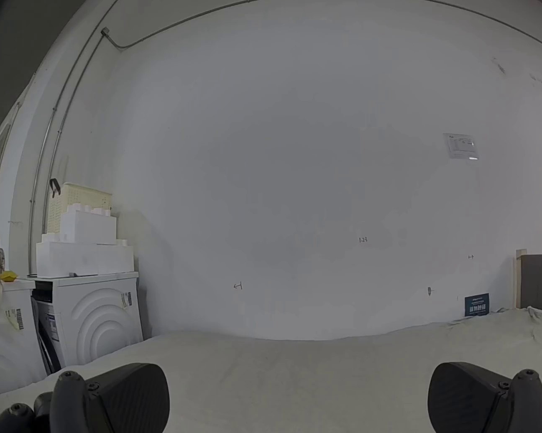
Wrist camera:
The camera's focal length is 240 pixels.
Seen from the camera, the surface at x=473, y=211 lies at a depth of 97.7 centimeters.
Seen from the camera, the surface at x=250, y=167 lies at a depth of 128.3 centimeters.
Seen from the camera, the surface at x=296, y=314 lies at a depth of 109.5 centimeters.
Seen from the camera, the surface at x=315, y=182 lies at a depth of 119.1 centimeters.
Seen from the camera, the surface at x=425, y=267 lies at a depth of 99.5 centimeters.
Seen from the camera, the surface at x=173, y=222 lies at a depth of 134.0 centimeters.
